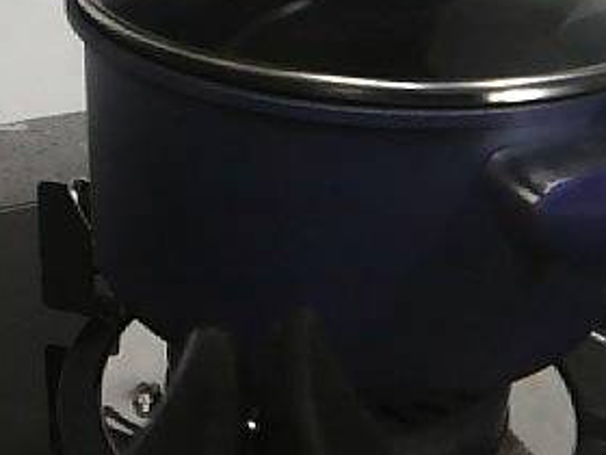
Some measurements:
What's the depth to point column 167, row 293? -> around 25.7 cm
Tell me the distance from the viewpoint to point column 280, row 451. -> around 9.5 cm
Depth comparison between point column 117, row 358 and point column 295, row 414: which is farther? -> point column 117, row 358
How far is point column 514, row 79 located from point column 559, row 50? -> around 1.9 cm
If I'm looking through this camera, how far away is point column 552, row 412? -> around 34.7 cm
